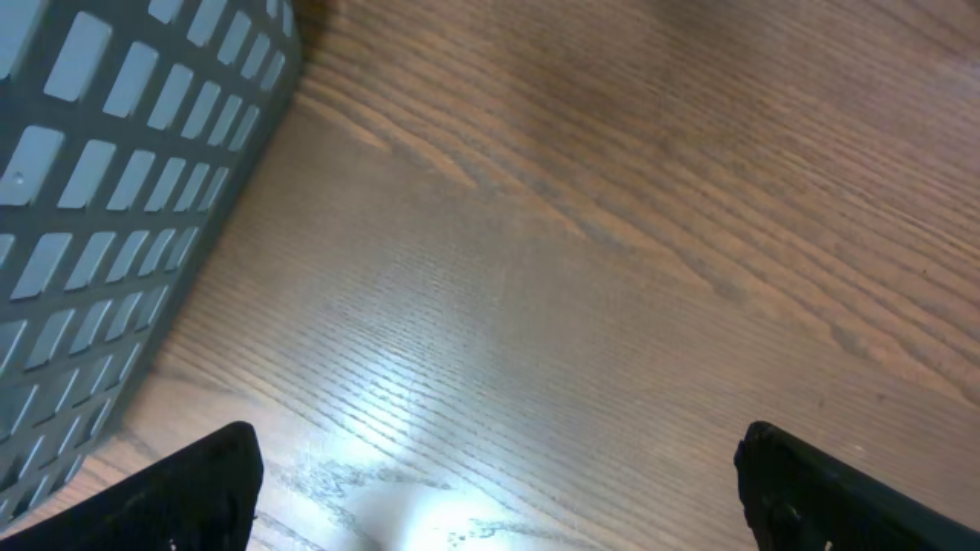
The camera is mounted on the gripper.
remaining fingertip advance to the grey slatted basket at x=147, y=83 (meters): 0.12
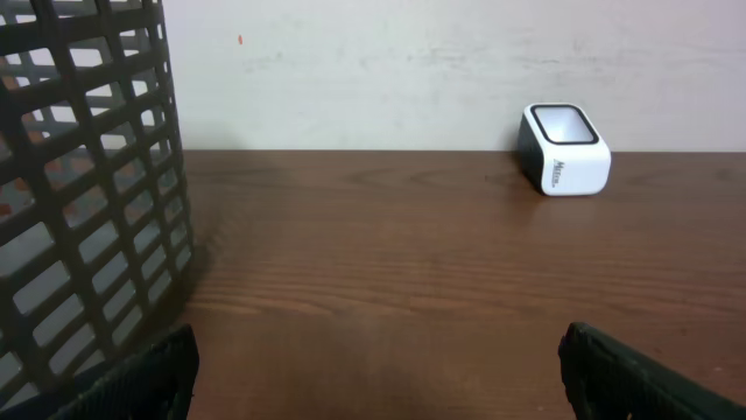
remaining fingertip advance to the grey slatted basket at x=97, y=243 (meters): 0.11
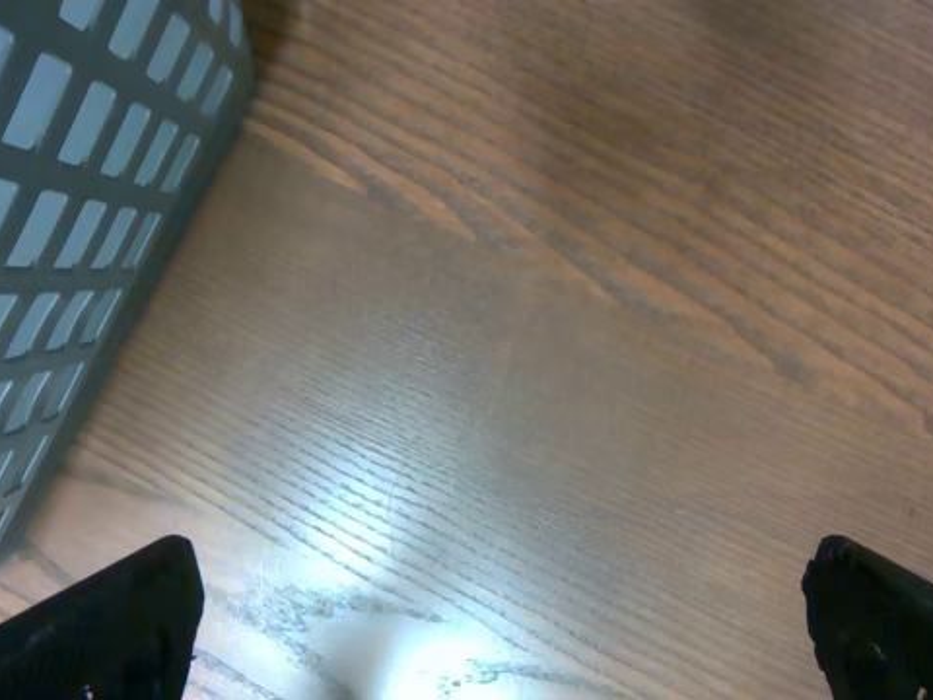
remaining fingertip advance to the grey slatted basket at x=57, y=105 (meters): 0.12
